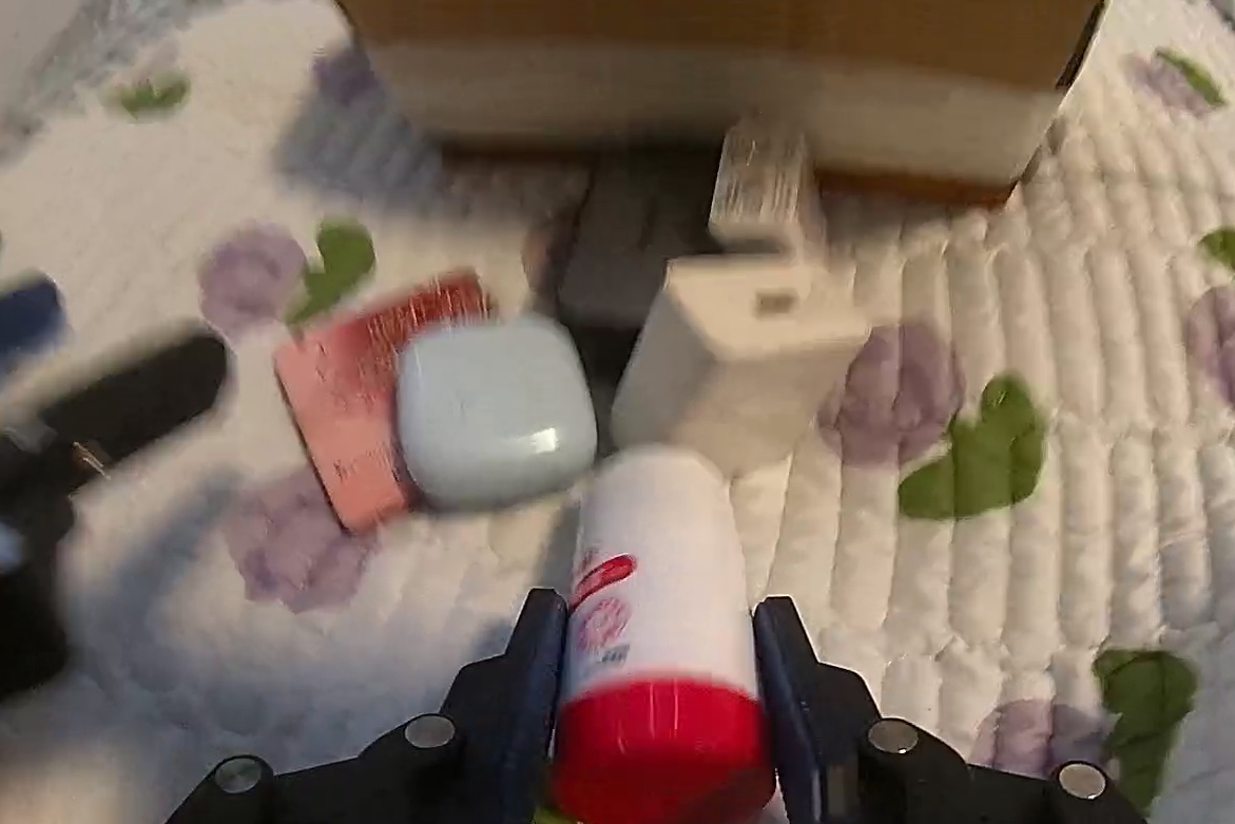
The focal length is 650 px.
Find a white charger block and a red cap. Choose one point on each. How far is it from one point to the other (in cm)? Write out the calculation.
White charger block: at (746, 345), depth ≈ 13.2 cm
Red cap: at (652, 759), depth ≈ 8.3 cm
Gap across the image ≈ 6.7 cm
Depth gap = 13.2 − 8.3 = 4.9 cm
Total distance = √(gap across the image² + depth gap²) = √(6.7² + 4.9²) = 8.3 cm
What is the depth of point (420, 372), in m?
0.16
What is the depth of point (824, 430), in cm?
17.0
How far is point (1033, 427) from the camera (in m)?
0.15
